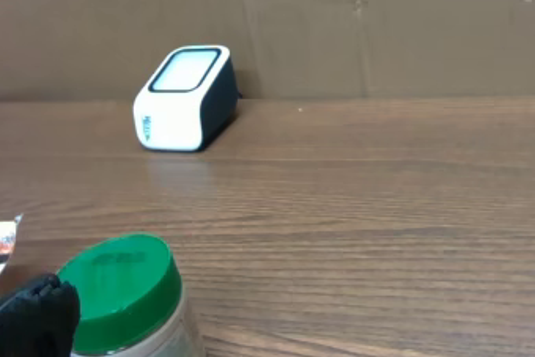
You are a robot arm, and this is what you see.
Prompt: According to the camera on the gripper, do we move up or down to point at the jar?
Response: down

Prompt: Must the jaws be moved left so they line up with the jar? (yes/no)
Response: yes

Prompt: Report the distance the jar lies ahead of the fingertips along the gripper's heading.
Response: 11.3 centimetres

